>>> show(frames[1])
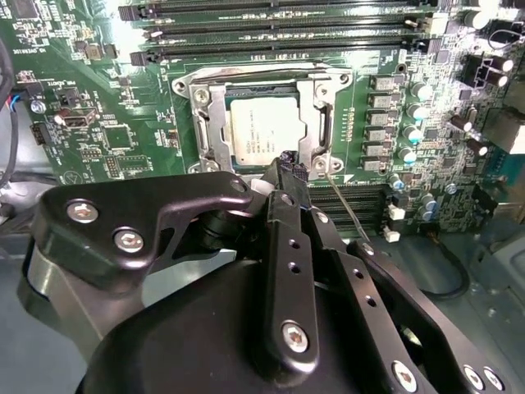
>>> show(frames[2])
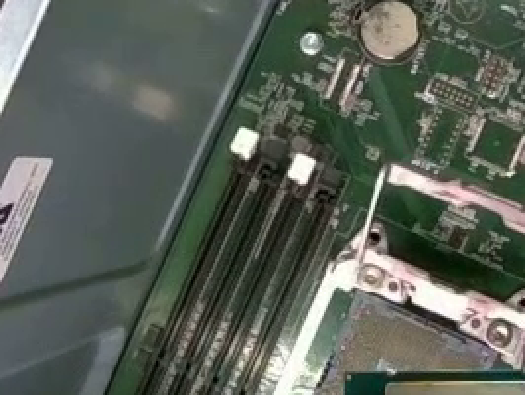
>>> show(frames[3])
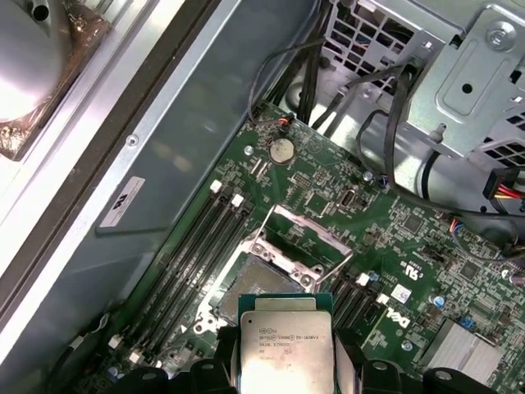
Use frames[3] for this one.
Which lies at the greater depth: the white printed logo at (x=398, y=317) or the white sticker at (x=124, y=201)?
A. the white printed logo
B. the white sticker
A. the white printed logo
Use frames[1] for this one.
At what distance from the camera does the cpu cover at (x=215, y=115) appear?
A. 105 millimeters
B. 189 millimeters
B. 189 millimeters
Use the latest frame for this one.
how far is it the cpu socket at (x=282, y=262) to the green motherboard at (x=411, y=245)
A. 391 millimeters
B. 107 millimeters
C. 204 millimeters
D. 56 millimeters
B. 107 millimeters
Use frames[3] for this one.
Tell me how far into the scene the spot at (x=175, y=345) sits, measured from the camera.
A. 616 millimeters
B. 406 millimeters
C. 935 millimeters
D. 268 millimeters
D. 268 millimeters
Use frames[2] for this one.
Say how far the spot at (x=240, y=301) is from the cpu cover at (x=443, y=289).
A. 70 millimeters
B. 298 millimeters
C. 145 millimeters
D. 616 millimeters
A. 70 millimeters
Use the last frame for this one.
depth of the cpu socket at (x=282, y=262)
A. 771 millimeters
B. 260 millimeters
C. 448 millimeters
B. 260 millimeters
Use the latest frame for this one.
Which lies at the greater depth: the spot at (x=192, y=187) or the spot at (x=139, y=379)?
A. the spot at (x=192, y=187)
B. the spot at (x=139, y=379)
A. the spot at (x=192, y=187)
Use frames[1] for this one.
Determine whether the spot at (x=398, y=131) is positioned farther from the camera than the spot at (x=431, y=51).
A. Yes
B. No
A. Yes
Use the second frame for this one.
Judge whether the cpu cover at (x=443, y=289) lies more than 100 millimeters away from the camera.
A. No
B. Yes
B. Yes
